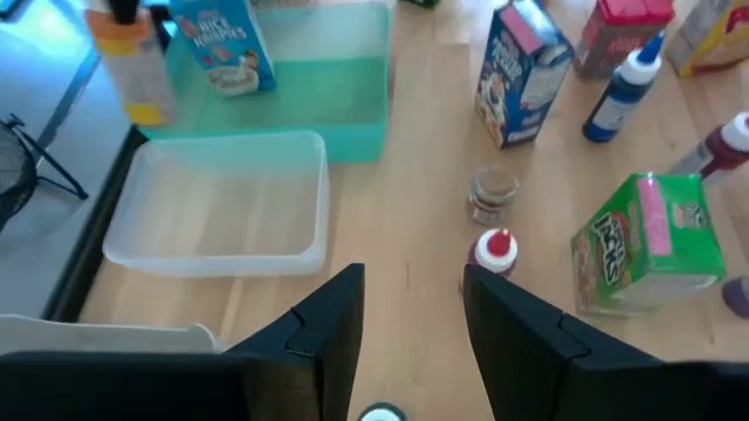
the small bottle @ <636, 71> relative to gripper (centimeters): 21.6 right; 6.1 up; 25.7 forward
